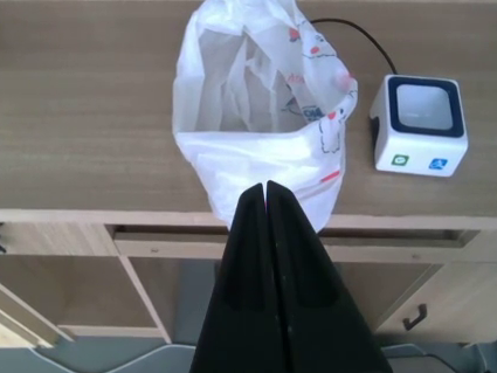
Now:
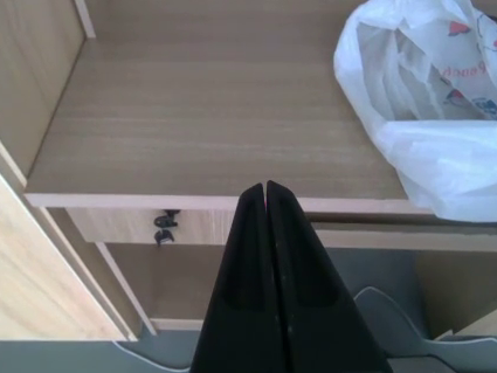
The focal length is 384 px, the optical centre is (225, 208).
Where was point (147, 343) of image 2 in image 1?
[62, 349]
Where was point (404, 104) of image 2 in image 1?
[237, 112]
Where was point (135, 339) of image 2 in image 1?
[49, 346]
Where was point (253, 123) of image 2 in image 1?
[81, 133]
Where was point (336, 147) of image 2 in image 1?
[156, 158]
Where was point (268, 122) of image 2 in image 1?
[96, 132]
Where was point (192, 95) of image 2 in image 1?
[30, 105]
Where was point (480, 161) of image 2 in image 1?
[254, 175]
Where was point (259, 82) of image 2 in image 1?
[102, 91]
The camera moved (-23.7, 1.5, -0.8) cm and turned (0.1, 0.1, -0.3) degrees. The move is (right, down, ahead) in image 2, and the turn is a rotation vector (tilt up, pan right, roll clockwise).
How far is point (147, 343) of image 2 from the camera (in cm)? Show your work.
Same point in image 1: (62, 349)
Lens distortion: small
With the camera's turn undone = (62, 349) rotated by (-0.1, -0.1, 0.3) degrees = (60, 349)
Shift in x = 60 − 147 = -87 px
Pixels from centre = 60 − 225 = -165 px
Depth = (focal length × move right − pixels from centre × move ahead) / shift = (384 × (-23.7) − (-165) × (-0.8)) / (-87) = (-9100.8 − 132) / (-87) = -9232.8 / (-87) = 106.1 cm
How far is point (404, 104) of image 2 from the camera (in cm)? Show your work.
Same point in image 1: (237, 112)
Lens distortion: small
With the camera's turn undone = (237, 112) rotated by (-0.1, -0.1, 0.3) degrees = (237, 113)
Shift in x = 237 − 404 = -167 px
Pixels from centre = 237 − 225 = 12 px
Depth = (focal length × move right − pixels from centre × move ahead) / shift = (384 × (-23.7) − 12 × (-0.8)) / (-167) = (-9100.8 − (-9.6)) / (-167) = -9091.2 / (-167) = 54.4 cm
